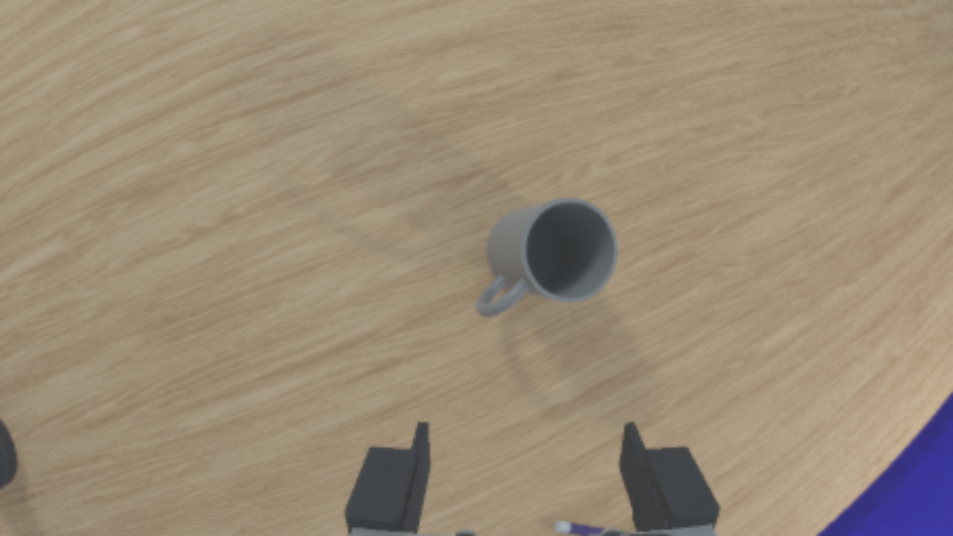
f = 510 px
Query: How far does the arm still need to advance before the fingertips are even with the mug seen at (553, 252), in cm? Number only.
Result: 29.3
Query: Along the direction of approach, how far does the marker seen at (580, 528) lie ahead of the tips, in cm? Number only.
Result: 23.2
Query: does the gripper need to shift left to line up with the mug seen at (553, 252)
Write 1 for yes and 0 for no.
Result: 0
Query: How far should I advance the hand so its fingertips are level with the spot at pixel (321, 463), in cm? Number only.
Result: 20.1
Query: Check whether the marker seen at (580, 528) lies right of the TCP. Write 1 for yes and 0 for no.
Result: 1
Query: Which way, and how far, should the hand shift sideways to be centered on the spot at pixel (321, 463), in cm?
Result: 16.5 to the left
